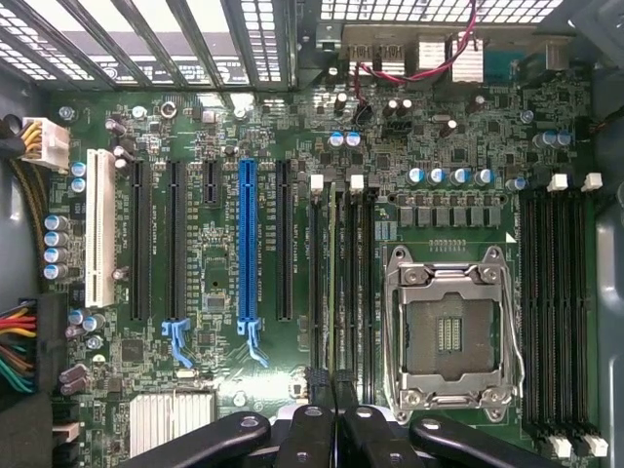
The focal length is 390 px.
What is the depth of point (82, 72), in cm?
20.1
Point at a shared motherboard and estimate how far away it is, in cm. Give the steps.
Location: (395, 238)
Edges: (46, 270), (594, 266)
Size in the image = sqrt((594 - 46)**2 + (270 - 266)**2) = 548 px
Actual size ~ 31.6 cm
Distance = focal length * actual size / size in the image = 390 * 31.6 / 548 = 22.5 cm
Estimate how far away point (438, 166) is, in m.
0.227
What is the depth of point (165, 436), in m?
0.209
